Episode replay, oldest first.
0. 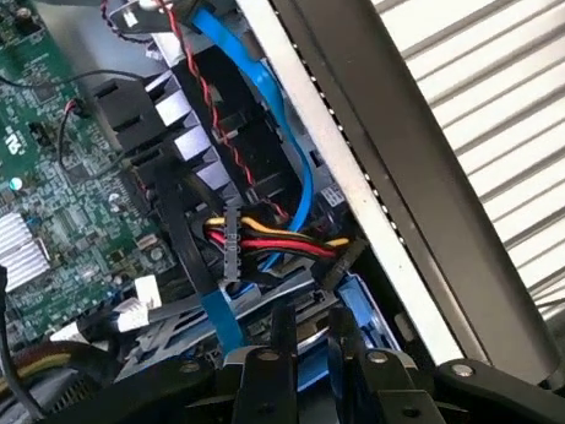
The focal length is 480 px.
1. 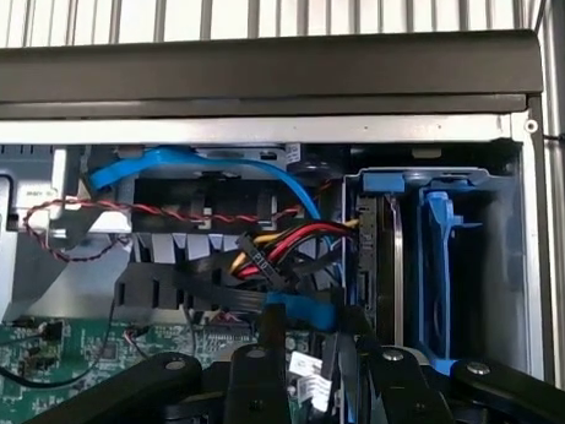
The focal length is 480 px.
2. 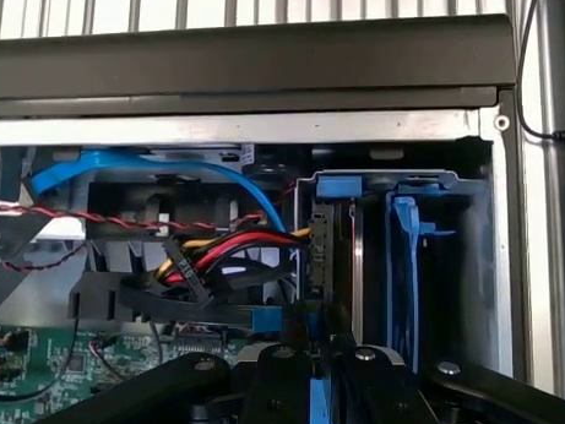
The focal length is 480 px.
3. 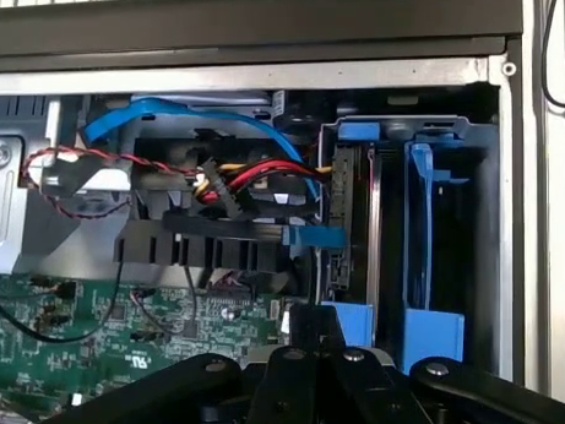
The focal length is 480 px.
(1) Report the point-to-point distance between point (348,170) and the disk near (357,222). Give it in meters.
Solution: 0.022 m
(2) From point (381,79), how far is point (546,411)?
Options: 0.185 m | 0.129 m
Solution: 0.129 m
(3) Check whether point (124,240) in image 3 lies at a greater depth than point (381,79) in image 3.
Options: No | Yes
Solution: Yes
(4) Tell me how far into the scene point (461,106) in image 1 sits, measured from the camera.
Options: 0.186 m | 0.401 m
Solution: 0.186 m
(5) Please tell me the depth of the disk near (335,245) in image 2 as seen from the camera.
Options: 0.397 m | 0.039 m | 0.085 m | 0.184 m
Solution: 0.184 m
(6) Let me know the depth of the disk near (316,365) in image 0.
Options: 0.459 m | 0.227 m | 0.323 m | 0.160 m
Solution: 0.227 m
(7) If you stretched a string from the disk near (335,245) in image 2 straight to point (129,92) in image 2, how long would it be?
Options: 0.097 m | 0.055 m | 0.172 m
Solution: 0.097 m
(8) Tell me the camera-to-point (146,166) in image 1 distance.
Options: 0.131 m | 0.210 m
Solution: 0.210 m
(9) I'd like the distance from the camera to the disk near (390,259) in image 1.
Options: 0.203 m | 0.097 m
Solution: 0.203 m
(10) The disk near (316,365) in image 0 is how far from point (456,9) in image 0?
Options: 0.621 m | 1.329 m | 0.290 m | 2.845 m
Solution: 0.290 m
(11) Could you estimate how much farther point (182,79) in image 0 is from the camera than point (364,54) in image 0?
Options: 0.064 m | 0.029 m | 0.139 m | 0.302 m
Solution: 0.064 m
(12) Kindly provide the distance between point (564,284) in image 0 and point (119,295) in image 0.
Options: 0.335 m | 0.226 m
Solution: 0.335 m
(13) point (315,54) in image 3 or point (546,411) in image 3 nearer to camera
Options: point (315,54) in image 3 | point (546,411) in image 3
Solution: point (546,411) in image 3
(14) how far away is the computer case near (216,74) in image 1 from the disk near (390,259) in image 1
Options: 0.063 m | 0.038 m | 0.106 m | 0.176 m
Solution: 0.106 m
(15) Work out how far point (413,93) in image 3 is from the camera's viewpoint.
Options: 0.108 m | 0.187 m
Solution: 0.187 m
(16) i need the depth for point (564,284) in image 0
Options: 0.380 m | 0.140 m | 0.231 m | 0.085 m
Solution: 0.380 m
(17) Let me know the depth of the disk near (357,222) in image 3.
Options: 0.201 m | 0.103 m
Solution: 0.201 m
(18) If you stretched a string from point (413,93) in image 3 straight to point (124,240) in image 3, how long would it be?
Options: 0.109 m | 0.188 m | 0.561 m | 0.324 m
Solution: 0.188 m
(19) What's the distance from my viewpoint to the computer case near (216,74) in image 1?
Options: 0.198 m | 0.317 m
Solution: 0.198 m
